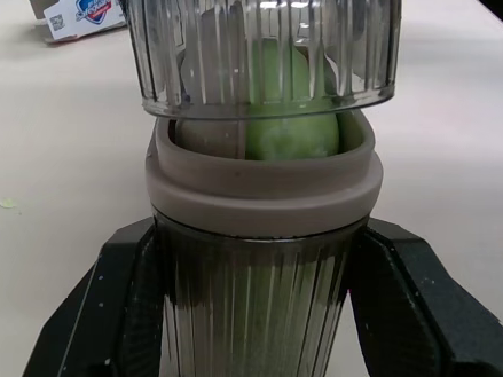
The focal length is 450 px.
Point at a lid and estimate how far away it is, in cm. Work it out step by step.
Position in the image: (291, 56)
Opposite edges: (130, 25), (398, 25)
Size in pixels = 398 - 130 = 268 px
Real size ~ 4.4 cm
Distance = focal length * real size / size in pixels = 450 * 4.4 / 268 = 7.4 cm
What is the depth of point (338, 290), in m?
0.090
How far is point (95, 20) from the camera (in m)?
0.355
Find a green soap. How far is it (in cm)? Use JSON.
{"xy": [309, 136], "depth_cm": 7.4}
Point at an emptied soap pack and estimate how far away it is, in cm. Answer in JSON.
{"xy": [78, 5], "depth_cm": 34.1}
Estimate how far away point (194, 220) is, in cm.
7.7
